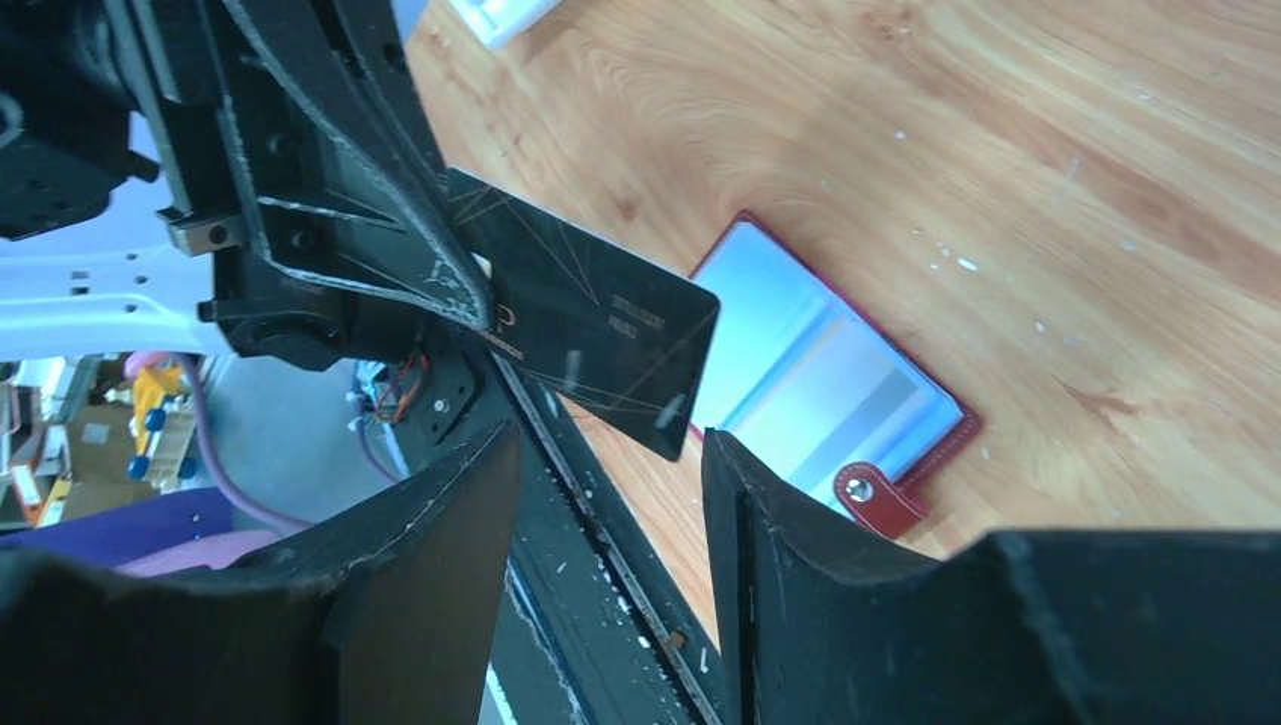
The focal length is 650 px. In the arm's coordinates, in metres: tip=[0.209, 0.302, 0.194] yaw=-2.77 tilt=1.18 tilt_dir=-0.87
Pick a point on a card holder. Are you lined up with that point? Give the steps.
Card holder: pixel (869, 491)
Going straight down, the gripper lands at: (660, 441)
Error right in the picture ≈ 0.008 m
Error up in the picture ≈ -0.014 m
Picture right, in the arm's axes = (cos(yaw), sin(yaw)) = (cos(-2.77), sin(-2.77)) = (-0.932, -0.363)
Picture up, in the arm's axes = (-sin(yaw), cos(yaw)) = (0.363, -0.932)
Move = error right × picture right + error up × picture up = 0.008 × (-0.932, -0.363) + (-0.014) × (0.363, -0.932) = (-0.013, 0.010) m
Goal = tip + move = (0.209, 0.302) + (-0.013, 0.010) = (0.196, 0.312) m
Length of the move = √((-0.013)² + 0.010²) = 0.016 m
Lined up (within 0.02 m)? 0.016 < 0.02, so yes
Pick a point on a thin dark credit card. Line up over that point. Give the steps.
Thin dark credit card: pixel (606, 320)
Going straight down, the gripper lands at: (660, 441)
Error right in the picture ≈ -0.004 m
Error up in the picture ≈ 0.028 m
Picture right, in the arm's axes = (cos(yaw), sin(yaw)) = (cos(-2.77), sin(-2.77)) = (-0.932, -0.363)
Picture up, in the arm's axes = (-sin(yaw), cos(yaw)) = (0.363, -0.932)
Move = error right × picture right + error up × picture up = -0.004 × (-0.932, -0.363) + 0.028 × (0.363, -0.932) = (0.014, -0.025) m
Goal = tip + move = (0.209, 0.302) + (0.014, -0.025) = (0.223, 0.277) m
Length of the move = √(0.014² + (-0.025)²) = 0.029 m
Lined up already (within 0.02 m)? 0.029 ≥ 0.02, so no
